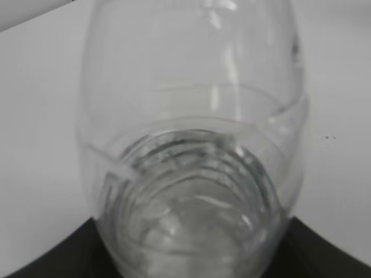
**Question:** If you stretched a string from the spot at pixel (74, 74) straight to the spot at pixel (249, 248), how long would it be? A rough figure will do.
**Answer:** 0.24 m.

**Question:** If you stretched a string from the spot at pixel (266, 261) straight to the spot at pixel (15, 101), how long would it be? A rough figure will do.
**Answer:** 0.26 m.

**Question:** If you stretched a string from the spot at pixel (13, 11) straight to the spot at pixel (363, 252), how long would it be? A rough figure will do.
**Answer:** 0.49 m.

**Question:** i need the depth for the spot at pixel (13, 11)
A rough figure will do.
**Answer:** 0.41 m.

**Question:** Less than 0.09 m between the lens and the spot at pixel (249, 248)? Write 1 for yes and 0 for no.
**Answer:** 0

**Question:** Depth estimate for the spot at pixel (15, 101), please. A rough figure will do.
**Answer:** 0.27 m.

